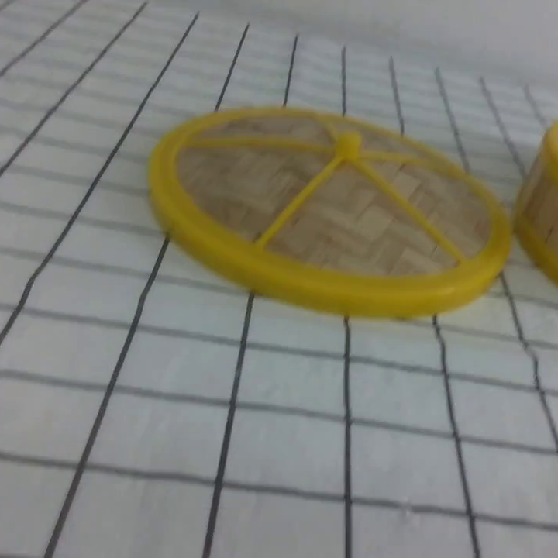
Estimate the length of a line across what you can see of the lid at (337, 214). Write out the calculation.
Real span: about 20.3 cm
Endpoints: (151, 161), (504, 262)
Span in the image = sqrt((504 - 151)^2 + (262 - 161)^2) = 367 px
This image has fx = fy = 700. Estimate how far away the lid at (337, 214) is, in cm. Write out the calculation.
Distance from the camera = focal length * real span / span in the image = 700 * 20.3 / 367 = 38.7 cm
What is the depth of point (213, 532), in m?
0.232
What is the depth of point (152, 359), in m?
0.287
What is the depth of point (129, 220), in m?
0.361
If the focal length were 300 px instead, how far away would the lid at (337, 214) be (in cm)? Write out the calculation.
Distance from the camera = focal length * real span / span in the image = 300 * 20.3 / 367 = 16.6 cm
